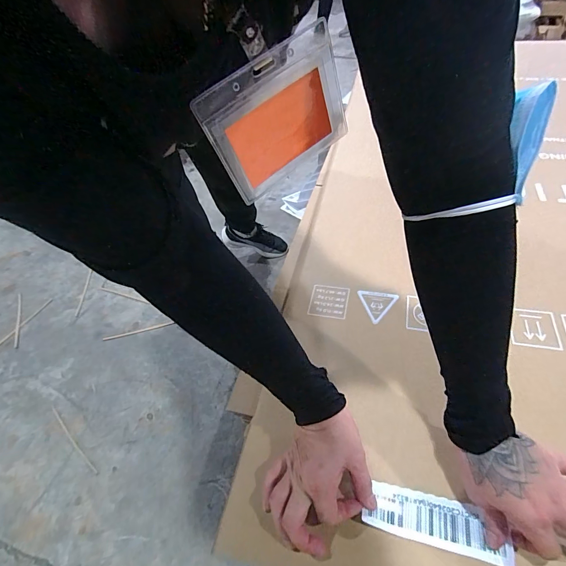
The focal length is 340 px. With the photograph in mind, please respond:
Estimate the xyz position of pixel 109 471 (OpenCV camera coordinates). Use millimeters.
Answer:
(-434, 472, 909)

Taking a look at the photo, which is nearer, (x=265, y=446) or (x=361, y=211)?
(x=265, y=446)

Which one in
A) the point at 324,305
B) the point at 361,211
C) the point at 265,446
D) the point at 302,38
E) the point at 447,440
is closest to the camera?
the point at 302,38

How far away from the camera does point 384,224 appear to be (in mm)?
653

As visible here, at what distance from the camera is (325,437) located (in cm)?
36.8

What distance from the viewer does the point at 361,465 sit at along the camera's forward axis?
37.7cm

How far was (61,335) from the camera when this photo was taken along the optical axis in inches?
48.23

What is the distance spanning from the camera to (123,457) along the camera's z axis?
0.927 m

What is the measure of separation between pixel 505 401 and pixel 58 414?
112.1 cm

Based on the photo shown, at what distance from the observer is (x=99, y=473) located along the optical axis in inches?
35.80

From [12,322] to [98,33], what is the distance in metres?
1.391

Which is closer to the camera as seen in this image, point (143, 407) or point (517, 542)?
point (517, 542)

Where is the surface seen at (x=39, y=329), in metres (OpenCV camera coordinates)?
(-0.849, 0.160, 1.257)

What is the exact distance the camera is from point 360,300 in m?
0.557

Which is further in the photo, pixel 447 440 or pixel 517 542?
pixel 447 440

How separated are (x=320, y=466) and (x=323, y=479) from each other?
1.2cm

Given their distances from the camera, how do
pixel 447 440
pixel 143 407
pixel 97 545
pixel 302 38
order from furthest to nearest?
pixel 143 407, pixel 97 545, pixel 447 440, pixel 302 38

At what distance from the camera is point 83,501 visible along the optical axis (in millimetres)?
873

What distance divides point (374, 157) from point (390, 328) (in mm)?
412

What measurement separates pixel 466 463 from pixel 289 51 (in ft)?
1.267

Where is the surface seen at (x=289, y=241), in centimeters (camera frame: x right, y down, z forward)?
(3.1, -17.0, 136.4)

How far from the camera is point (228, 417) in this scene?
0.948 m

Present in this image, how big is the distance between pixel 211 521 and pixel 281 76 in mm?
893
